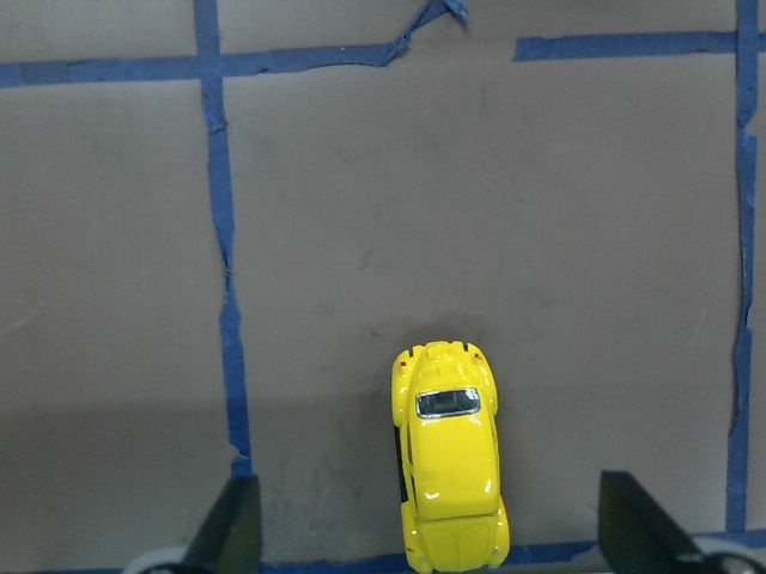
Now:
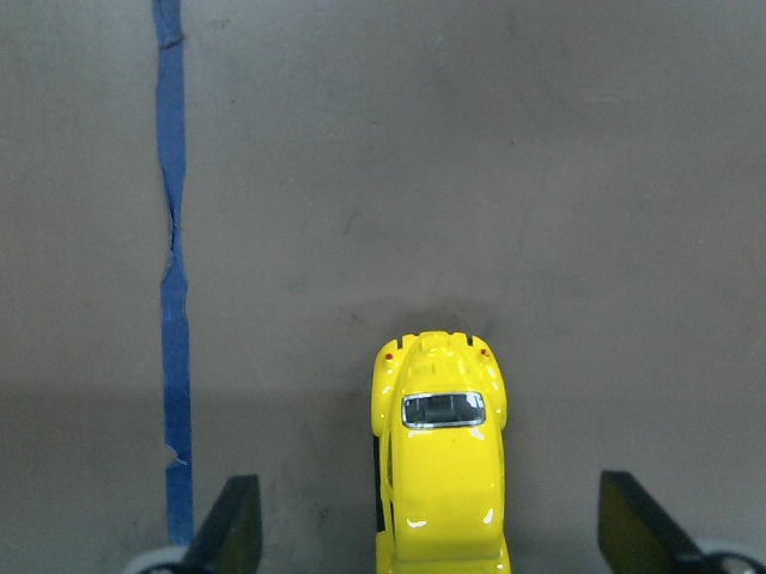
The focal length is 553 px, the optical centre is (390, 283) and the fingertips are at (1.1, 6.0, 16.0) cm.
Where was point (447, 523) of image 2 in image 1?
[455, 491]
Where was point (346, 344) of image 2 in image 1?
[369, 356]
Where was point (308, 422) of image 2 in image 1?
[342, 419]
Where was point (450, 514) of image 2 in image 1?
[458, 483]
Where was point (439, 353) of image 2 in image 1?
[442, 359]
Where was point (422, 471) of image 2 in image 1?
[434, 451]
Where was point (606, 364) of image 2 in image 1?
[575, 359]
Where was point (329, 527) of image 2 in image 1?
[364, 502]
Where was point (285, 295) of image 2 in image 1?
[318, 321]
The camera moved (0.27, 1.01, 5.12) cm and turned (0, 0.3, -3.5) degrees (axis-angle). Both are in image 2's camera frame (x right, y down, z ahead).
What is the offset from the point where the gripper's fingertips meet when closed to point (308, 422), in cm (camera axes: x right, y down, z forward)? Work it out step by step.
Match in image 1: (342, 419)
Lens distortion: small
With the camera's turn undone = (342, 419) rotated by (0, -0.3, 3.5) degrees = (331, 416)
Disparity in x = 331 - 308 = 23 px
Pixels from centre = 331 - 390 = -59 px
Depth = (focal length · move right - pixels from centre · move ahead) / disparity = (553 · 0.27 - (-59) · 5.12) / 23 = (149.31 - (-302.08)) / 23 = 451.39 / 23 = 19.6 cm
Right of the camera = (x - centre x) · depth / focal length = (308 - 390) · 19.6 / 553 = -2.9 cm
Down from the camera = (y - centre y) · depth / focal length = (422 - 283) · 19.6 / 553 = 4.9 cm
Offset = (right, down, depth) - fingertips = (-2.9, 4.9, 19.6) - (1.1, 6.0, 16.0) = (-4.0, -1.1, 3.6) cm
Between the fingers? no
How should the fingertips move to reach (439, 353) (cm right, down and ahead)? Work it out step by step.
Match in image 1: (442, 359)
Lens distortion: small
With the camera's turn undone = (442, 359) rotated by (0, -0.3, 3.5) degrees = (434, 362)
Disparity in y = 362 - 353 = 9 px, too small to triangulate
Estimated depth ≈ 16.6 cm
Right of the camera = (x - centre x) · depth / focal length = (439 - 390) · 16.6 / 553 = 1.5 cm
Down from the camera = (y - centre y) · depth / focal length = (353 - 283) · 16.6 / 553 = 2.1 cm
Offset = (right, down, depth) - fingertips = (1.5, 2.1, 16.6) - (1.1, 6.0, 16.0) = (0.4, -3.9, 0.6) cm
Between the fingers? no
